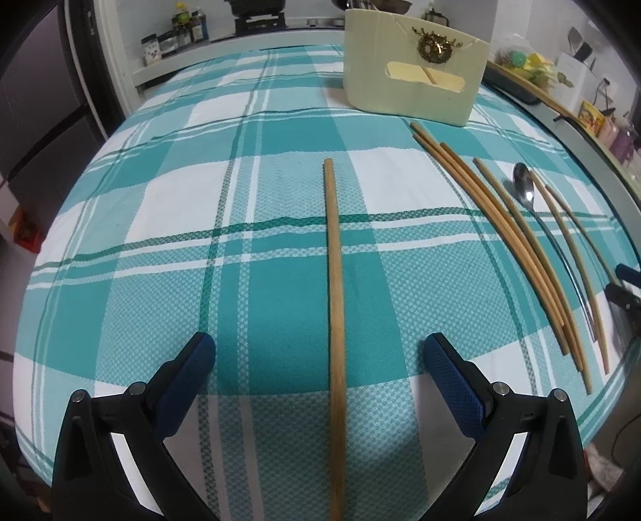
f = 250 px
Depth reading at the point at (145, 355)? 0.101 m.
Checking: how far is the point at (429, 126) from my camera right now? 0.223 m.
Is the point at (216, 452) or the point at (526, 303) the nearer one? The point at (216, 452).
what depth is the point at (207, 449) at 0.079 m.
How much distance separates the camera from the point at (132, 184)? 0.176 m.
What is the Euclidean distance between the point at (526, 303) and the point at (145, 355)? 0.226 m.
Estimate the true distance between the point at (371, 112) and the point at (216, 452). 0.317 m.
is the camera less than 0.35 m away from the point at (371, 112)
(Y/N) Y.
